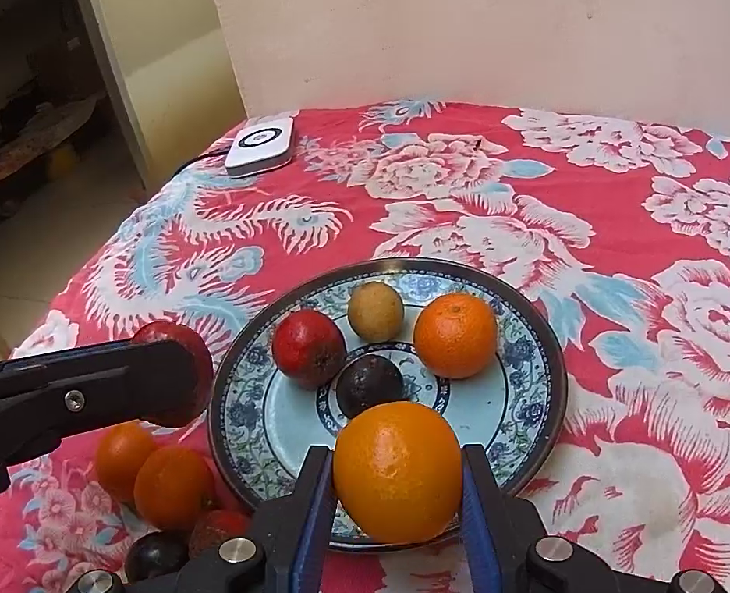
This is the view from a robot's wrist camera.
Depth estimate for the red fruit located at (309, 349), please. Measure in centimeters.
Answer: about 19.5 centimeters
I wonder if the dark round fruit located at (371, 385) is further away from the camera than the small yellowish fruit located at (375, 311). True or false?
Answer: false
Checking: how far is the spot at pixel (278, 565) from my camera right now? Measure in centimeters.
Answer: about 7.2 centimeters
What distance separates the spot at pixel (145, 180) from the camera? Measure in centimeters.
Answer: about 151.0 centimeters
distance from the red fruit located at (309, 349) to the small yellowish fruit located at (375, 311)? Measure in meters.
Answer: about 0.035 meters
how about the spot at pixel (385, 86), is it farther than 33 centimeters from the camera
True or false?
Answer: true
